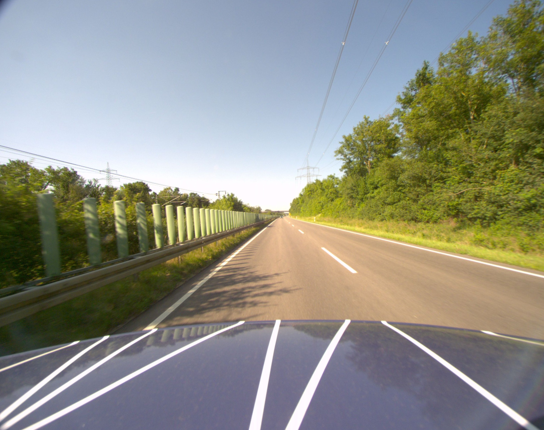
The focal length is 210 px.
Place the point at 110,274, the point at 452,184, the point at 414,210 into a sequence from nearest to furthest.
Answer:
the point at 110,274
the point at 452,184
the point at 414,210

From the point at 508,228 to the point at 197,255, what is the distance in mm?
12953

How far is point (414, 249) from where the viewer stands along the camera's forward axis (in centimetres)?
868

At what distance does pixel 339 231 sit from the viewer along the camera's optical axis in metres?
18.6

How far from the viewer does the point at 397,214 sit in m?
17.7

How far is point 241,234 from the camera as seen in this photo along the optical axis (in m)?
17.7

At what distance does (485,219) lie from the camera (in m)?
9.11

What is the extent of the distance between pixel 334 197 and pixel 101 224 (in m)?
45.2

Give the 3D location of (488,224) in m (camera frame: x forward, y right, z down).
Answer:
(9.05, 9.89, 0.41)

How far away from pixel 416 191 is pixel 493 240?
841 cm

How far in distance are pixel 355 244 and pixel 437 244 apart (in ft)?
13.5

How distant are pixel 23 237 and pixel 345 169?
106 feet

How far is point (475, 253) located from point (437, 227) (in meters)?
6.81

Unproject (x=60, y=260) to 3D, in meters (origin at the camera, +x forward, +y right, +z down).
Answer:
(4.96, -4.93, 1.07)

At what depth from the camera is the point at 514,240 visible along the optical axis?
24.7ft

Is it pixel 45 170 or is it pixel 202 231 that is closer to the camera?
pixel 202 231

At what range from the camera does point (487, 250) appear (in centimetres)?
772

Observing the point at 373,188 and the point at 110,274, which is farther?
the point at 373,188

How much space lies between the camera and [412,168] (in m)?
14.1

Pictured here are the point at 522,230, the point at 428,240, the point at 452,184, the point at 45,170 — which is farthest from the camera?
the point at 45,170

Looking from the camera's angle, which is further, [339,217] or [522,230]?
[339,217]

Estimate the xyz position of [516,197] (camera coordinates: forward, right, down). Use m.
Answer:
(8.32, 10.32, -0.72)

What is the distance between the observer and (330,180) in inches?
1831
